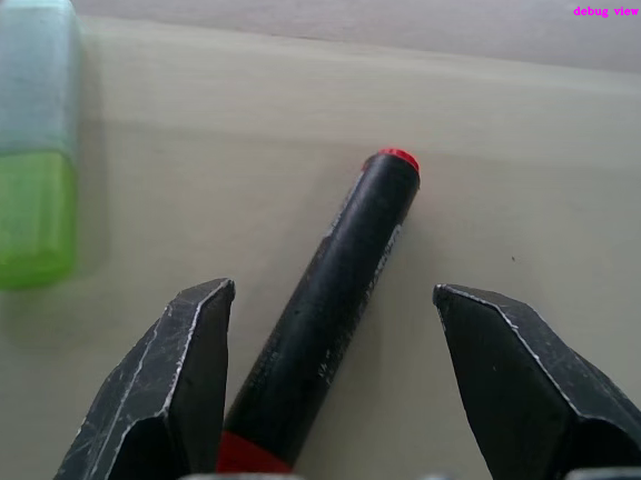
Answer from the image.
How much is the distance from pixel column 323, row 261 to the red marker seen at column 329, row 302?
13 millimeters
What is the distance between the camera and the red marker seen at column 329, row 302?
112 millimeters
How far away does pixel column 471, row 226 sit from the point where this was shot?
146 millimeters
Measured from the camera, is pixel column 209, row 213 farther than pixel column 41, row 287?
Yes
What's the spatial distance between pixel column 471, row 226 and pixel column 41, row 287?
127 millimeters
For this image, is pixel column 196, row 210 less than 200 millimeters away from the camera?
Yes
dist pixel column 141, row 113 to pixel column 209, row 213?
44 millimeters
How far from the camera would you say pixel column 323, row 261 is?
120 millimeters
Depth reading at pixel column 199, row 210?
128 millimeters
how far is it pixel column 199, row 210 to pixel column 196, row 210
1 millimeter
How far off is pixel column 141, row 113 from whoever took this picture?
140 millimeters
